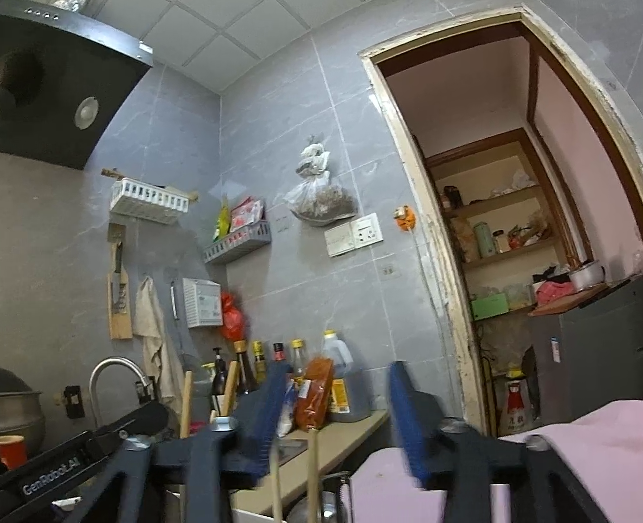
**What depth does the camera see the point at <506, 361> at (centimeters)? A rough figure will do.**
162 centimeters

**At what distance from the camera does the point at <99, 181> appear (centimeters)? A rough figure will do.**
73 centimeters

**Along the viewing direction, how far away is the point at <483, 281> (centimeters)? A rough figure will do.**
182 centimeters

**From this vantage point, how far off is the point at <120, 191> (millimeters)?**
702 millimeters

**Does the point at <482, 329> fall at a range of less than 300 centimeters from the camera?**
yes

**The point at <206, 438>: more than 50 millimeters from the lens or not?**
yes

